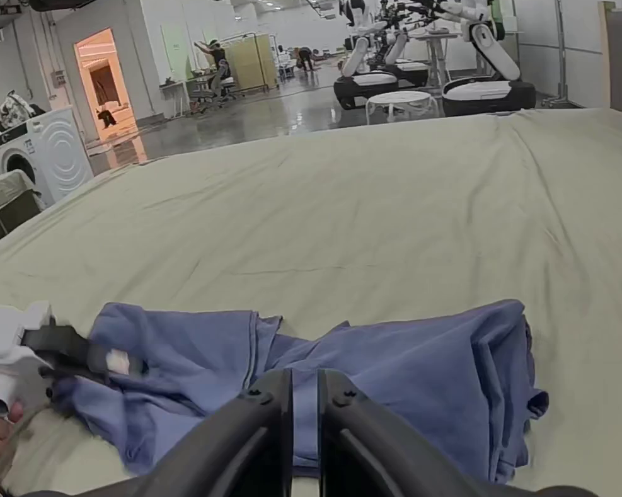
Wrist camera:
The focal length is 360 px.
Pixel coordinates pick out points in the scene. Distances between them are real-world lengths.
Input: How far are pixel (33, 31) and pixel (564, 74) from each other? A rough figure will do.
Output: roughly 8.9 meters
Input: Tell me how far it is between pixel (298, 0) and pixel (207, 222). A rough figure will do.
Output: roughly 8.1 meters
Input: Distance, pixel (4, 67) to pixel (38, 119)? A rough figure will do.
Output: roughly 5.7 meters
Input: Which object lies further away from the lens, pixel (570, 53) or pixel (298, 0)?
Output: pixel (298, 0)
